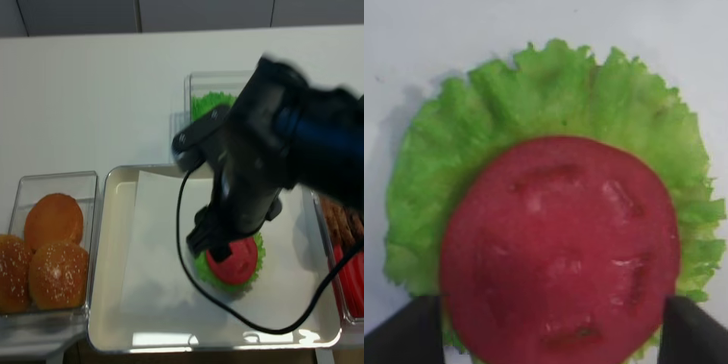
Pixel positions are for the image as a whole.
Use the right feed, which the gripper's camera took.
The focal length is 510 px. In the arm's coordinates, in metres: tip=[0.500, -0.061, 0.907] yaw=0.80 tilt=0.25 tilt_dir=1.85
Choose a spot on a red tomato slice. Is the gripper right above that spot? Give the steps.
Red tomato slice: at (558, 262)
Going straight down, the gripper lands at: (539, 292)
Gap right in the image ≈ 0.006 m
Gap up in the image ≈ 0.009 m
Image right, in the arm's axes = (cos(yaw), sin(yaw)) = (cos(0.80), sin(0.80)) = (0.697, 0.717)
Image up, in the arm's axes = (-sin(yaw), cos(yaw)) = (-0.717, 0.697)
Move = gap right · image right + gap up · image up = 0.006 · (0.697, 0.717) + 0.009 · (-0.717, 0.697) = (-0.002, 0.011) m
Target = tip + move = (0.500, -0.061) + (-0.002, 0.011) = (0.498, -0.050) m
Distance to move = √((-0.002)² + 0.011²) = 0.011 m
Lined up (within 0.02 m)? 0.011 < 0.02, so yes
